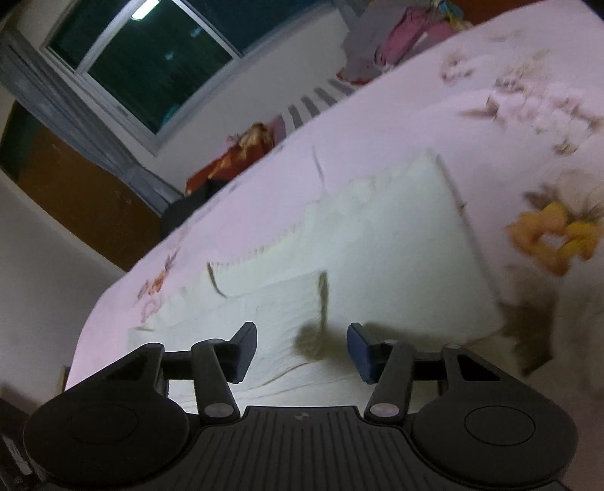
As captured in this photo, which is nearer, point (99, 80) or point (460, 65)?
point (460, 65)

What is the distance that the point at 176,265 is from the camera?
44.0cm

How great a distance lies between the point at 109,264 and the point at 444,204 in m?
2.886

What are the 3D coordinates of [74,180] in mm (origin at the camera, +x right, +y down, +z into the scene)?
(-1837, -664, 1662)

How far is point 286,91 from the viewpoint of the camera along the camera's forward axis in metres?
1.588

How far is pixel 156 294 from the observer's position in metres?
0.429

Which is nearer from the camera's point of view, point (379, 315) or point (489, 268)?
point (489, 268)

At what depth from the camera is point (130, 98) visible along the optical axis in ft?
4.800

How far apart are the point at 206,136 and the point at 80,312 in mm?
1818

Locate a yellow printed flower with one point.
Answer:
[555,237]

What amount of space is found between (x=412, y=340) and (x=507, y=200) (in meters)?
0.120

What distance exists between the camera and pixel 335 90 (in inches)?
51.23

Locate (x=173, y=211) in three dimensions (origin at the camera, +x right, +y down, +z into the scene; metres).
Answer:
(-0.582, -0.231, 1.170)

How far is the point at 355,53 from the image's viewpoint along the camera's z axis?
1.156m

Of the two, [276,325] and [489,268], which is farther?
[276,325]

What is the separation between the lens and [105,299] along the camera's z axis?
2.233 feet

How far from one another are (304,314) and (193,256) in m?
0.265

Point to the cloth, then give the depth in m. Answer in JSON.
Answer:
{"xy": [377, 246], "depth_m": 0.208}

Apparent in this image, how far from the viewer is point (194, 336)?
0.294m
